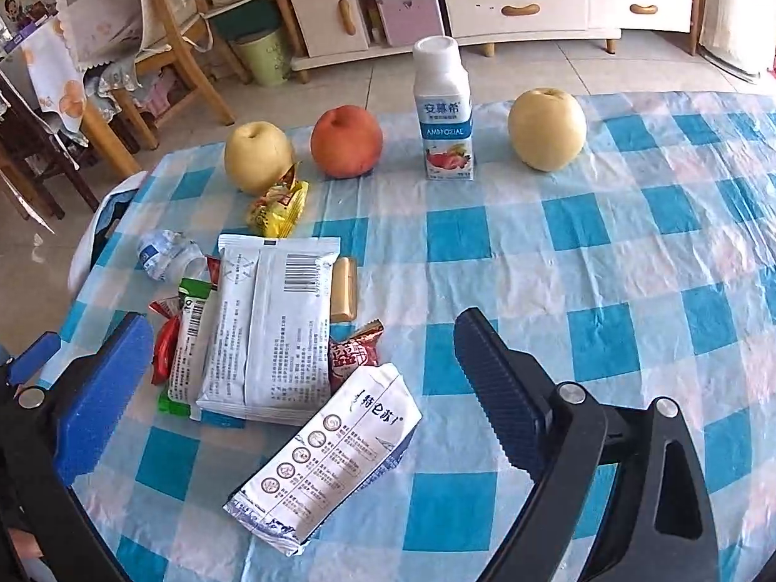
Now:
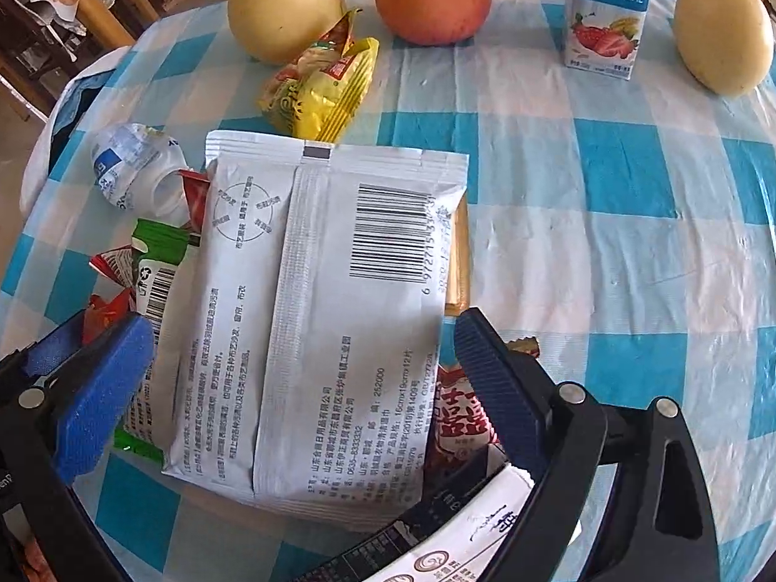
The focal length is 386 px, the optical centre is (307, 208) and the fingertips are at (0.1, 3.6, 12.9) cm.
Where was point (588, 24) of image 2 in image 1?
[434, 153]
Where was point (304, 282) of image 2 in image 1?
[265, 296]
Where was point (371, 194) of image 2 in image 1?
[292, 257]
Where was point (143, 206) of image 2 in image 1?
[178, 278]
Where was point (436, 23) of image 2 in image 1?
[346, 165]
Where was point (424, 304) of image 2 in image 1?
[317, 302]
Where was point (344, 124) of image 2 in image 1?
[290, 230]
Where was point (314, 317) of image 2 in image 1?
[269, 311]
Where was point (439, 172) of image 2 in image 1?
[325, 247]
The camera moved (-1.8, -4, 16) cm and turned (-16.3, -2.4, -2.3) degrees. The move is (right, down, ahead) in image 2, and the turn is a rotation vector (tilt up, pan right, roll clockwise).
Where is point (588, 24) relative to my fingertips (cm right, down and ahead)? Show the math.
In image 1: (434, 153)
Lens distortion: too large to triangulate
Depth: about 14.9 cm
Right of the camera: about 15.3 cm
Down from the camera: about -10.0 cm
Offset = (right, down, depth) - fingertips = (15.3, -10.0, 14.9) - (0.1, 3.6, 12.9) = (15.2, -13.6, 2.0) cm
Would closing now pinch that exact spot? no
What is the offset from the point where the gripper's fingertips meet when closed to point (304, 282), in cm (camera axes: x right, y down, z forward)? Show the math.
In image 1: (265, 296)
Lens distortion: small
Without the rotation = (265, 296) rotated by (16.3, 2.4, 2.3) degrees = (281, 183)
Parallax in y = 183 - 282 = -99 px
Pixels from centre = 183 - 208 = -25 px
Depth = (focal length * move down - pixels from centre * move ahead) / parallax = (386 * (-4) - (-25) * 16) / (-99) = (-1544 - (-400)) / (-99) = -1144 / (-99) = 11.6 cm
Right of the camera = (x - centre x) * depth / focal length = (304 - 307) * 11.6 / 386 = -0.1 cm
Down from the camera = (y - centre y) * depth / focal length = (282 - 208) * 11.6 / 386 = 2.2 cm
Offset = (right, down, depth) - fingertips = (-0.1, 2.2, 11.6) - (0.1, 3.6, 12.9) = (-0.2, -1.4, -1.3) cm
Would closing now pinch that exact spot? maybe
